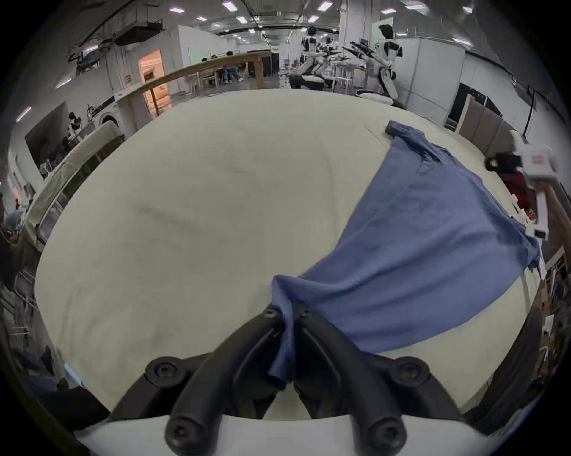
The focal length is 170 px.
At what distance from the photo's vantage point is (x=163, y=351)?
8.5 centimetres

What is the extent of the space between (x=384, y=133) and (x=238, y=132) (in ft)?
1.133

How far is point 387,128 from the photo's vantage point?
1.064 ft

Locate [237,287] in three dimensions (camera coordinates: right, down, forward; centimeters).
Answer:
(-3.7, 4.6, 12.2)

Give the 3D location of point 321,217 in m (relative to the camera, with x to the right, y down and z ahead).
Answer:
(0.035, -0.010, 0.163)

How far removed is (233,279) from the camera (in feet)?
0.413

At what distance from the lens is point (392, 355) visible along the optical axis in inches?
4.01

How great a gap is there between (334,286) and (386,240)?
0.248ft

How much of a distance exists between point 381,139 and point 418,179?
5.40 inches

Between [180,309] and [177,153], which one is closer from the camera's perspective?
[180,309]

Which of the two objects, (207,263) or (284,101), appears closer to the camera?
(207,263)

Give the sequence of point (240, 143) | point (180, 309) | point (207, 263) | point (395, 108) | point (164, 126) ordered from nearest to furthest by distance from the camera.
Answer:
point (180, 309)
point (207, 263)
point (240, 143)
point (164, 126)
point (395, 108)

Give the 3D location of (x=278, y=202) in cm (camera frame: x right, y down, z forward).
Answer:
(-0.8, -2.8, 17.6)

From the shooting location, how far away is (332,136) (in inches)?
11.30

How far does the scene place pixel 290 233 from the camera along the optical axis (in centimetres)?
15.2

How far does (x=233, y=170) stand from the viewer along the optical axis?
8.44 inches

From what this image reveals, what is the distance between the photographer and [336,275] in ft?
0.473

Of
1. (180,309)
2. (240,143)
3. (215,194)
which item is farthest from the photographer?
(240,143)

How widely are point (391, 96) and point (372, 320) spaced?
9.346 feet

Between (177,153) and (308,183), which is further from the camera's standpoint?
(177,153)

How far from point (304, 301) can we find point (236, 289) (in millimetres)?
56

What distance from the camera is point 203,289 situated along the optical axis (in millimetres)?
119

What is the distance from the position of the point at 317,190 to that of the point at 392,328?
0.163 metres
